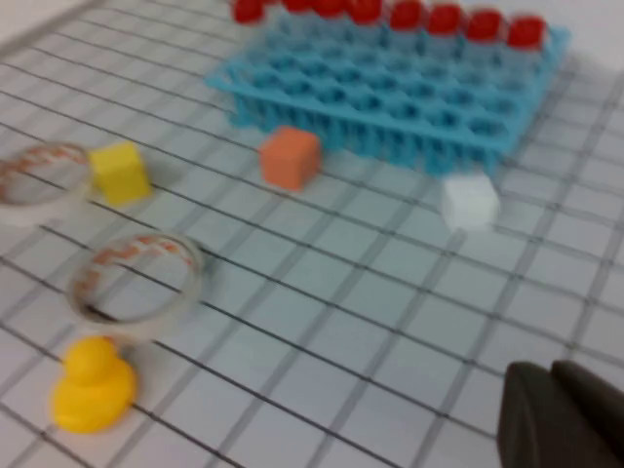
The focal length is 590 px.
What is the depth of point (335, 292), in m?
0.403
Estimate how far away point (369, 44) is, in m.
0.515
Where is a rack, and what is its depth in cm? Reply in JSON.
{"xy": [390, 97], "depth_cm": 47.4}
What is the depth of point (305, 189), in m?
0.479
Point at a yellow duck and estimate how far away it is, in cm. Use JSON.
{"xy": [94, 385], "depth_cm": 33.4}
